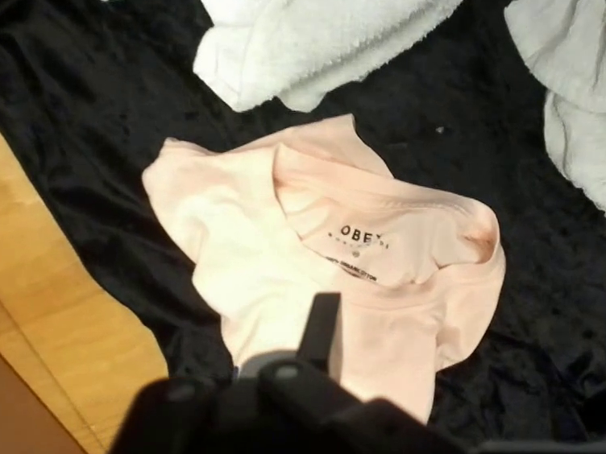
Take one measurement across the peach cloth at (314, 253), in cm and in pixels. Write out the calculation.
True size: about 23.0 cm
Endpoints: (160, 152), (467, 355)
Size in the image = sqrt((467 - 160)^2 + (355 - 152)^2) = 368 px
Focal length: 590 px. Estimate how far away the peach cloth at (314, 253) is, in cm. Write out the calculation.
Depth = focal length * true size / size in the image = 590 * 23.0 / 368 = 36.9 cm
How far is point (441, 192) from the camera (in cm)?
37.8
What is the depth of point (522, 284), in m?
0.404
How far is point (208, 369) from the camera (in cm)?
41.9
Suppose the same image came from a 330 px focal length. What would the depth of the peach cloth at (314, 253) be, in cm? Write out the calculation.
Depth = focal length * true size / size in the image = 330 * 23.0 / 368 = 20.6 cm
